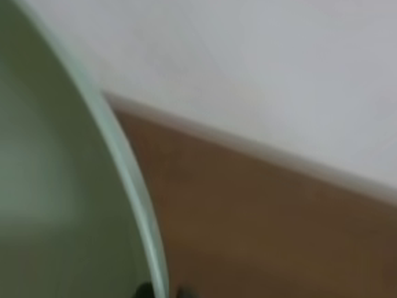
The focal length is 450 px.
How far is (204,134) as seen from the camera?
1.500 ft

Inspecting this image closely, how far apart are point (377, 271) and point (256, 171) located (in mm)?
141

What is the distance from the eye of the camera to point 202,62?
1.380ft

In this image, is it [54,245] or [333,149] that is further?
[333,149]

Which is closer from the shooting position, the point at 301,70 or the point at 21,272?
the point at 21,272

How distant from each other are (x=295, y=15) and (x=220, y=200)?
0.173 meters

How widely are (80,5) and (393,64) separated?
0.936 ft

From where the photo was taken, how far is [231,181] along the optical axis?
0.427 meters

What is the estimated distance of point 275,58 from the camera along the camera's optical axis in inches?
16.30

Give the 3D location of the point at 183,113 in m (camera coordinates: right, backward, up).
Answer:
(-0.017, -0.465, 0.037)

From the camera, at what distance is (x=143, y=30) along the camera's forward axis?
0.400 metres

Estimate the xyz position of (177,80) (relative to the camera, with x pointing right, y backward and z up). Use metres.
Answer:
(-0.021, -0.437, 0.067)

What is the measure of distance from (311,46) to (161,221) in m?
0.203

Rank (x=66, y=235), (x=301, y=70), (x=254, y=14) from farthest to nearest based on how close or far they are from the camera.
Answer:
(x=301, y=70), (x=254, y=14), (x=66, y=235)

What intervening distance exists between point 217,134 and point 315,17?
148mm

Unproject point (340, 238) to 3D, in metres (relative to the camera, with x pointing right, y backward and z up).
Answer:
(0.132, -0.430, -0.084)

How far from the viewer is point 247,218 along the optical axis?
40.4cm

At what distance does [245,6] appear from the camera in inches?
14.96

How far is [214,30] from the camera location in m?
0.397

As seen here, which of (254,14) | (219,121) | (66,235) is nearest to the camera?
(66,235)

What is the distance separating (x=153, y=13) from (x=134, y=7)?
0.69 inches

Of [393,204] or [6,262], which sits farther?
[393,204]

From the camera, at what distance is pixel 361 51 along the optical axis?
15.89 inches
